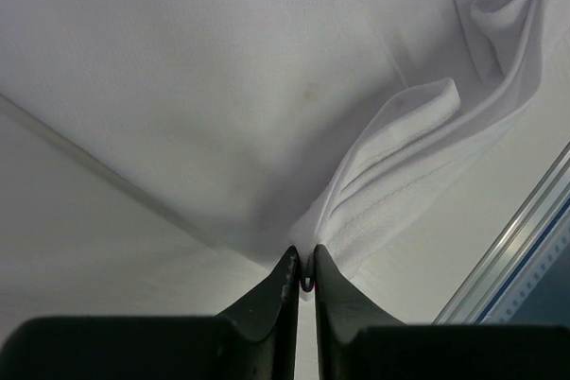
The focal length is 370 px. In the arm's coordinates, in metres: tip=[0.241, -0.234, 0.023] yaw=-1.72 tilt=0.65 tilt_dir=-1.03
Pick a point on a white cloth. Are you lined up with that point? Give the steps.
White cloth: pixel (225, 94)
Spot straight below the gripper: (303, 252)
Gap right in the image ≈ -0.019 m
Gap up in the image ≈ 0.062 m
Image right, in the arm's axes = (cos(yaw), sin(yaw)) = (cos(-1.72), sin(-1.72)) = (-0.149, -0.989)
Image up, in the arm's axes = (-sin(yaw), cos(yaw)) = (0.989, -0.149)
Move = gap right × image right + gap up × image up = -0.019 × (-0.149, -0.989) + 0.062 × (0.989, -0.149) = (0.064, 0.010) m
New position = tip + move = (0.241, -0.234) + (0.064, 0.010) = (0.305, -0.224) m
Length of the move = √(0.064² + 0.010²) = 0.065 m
Lined up (within 0.02 m)? 0.065 ≥ 0.02, so no
